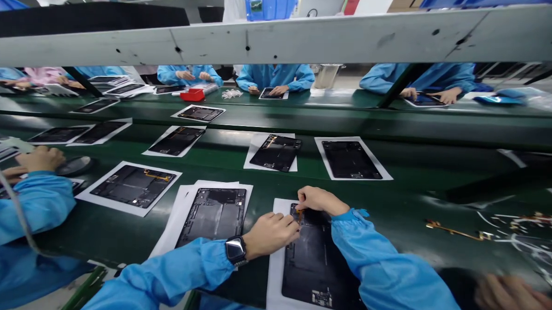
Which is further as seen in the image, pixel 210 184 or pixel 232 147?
pixel 232 147

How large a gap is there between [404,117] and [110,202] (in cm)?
141.0

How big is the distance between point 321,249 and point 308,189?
182mm

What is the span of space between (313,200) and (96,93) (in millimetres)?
1556

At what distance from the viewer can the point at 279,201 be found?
42.3 cm

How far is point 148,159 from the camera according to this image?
1.730ft

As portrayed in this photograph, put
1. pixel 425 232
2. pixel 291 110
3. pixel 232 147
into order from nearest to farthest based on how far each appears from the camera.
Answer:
pixel 425 232
pixel 232 147
pixel 291 110

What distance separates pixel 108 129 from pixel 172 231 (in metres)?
0.811

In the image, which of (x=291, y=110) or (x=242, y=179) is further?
(x=291, y=110)

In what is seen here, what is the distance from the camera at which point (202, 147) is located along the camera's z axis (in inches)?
23.63

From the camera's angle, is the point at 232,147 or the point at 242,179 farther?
the point at 232,147

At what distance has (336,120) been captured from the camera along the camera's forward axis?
914 mm

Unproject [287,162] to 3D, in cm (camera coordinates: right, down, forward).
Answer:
(4.0, 3.9, 54.9)

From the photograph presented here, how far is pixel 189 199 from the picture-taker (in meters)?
0.408

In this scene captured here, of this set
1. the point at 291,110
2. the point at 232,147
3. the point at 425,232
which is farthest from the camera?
the point at 291,110

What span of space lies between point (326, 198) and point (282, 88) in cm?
92.6

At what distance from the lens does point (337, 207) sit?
1.058ft

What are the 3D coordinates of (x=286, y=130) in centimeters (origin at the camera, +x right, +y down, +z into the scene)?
(4.6, -15.1, 69.7)

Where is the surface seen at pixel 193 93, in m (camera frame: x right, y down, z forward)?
(-0.523, -0.514, 0.857)

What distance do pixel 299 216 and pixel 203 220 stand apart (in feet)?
0.862

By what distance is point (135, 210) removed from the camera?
37.9cm

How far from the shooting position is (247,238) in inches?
11.31

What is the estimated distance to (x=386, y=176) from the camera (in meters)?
0.530
